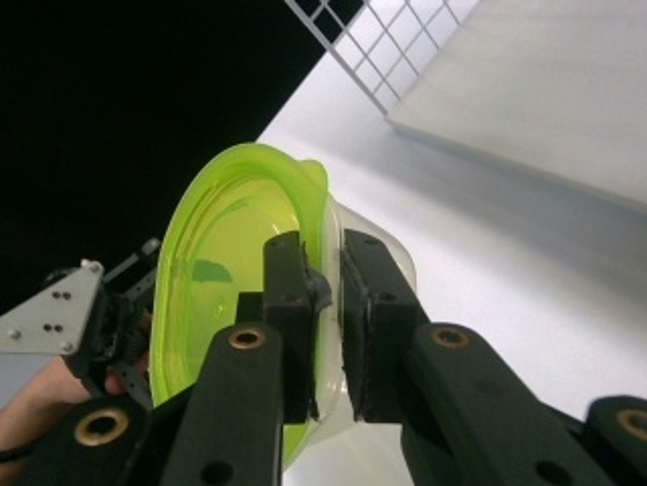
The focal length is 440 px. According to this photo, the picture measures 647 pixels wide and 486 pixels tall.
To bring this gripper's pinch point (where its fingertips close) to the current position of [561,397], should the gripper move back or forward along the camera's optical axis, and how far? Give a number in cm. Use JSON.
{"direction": "forward", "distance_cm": 9.4}

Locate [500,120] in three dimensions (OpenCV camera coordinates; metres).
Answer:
(0.110, -0.077, 0.285)

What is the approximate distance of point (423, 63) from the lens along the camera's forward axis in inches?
15.11

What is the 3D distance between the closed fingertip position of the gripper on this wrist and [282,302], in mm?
32

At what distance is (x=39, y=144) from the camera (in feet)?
3.26

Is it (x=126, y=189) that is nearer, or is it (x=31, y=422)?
(x=31, y=422)

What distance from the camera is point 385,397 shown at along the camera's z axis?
8.3 centimetres

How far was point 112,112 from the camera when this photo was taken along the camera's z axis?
104.9cm

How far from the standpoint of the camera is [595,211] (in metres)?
0.24

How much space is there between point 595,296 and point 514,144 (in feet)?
0.33

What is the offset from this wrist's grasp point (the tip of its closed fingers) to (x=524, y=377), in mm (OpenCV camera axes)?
(97, 58, 107)

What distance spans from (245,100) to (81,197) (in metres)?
0.51

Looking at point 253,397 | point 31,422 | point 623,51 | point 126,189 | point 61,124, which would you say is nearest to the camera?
point 253,397

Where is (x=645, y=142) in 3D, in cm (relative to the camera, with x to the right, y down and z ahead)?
(15.2, -4.8, 22.2)

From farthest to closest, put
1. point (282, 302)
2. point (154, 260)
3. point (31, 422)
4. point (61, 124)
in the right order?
point (61, 124) → point (31, 422) → point (154, 260) → point (282, 302)

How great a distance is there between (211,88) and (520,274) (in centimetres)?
107.1

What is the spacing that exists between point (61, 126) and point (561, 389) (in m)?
1.14

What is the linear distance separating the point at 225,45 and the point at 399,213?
974 mm

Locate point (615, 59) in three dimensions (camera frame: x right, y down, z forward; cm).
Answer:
(15.9, -10.0, 25.5)

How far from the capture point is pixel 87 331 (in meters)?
0.29

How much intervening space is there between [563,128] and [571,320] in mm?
107

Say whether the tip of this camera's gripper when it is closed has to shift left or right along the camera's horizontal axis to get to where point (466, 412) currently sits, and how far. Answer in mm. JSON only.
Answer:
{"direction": "right", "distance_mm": 20}

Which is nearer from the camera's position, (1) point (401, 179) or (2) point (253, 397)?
(2) point (253, 397)

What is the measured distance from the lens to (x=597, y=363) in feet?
0.67

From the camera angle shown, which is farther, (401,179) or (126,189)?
(126,189)

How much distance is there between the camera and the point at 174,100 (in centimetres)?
111.3

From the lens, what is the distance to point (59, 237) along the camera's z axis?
110.4 cm
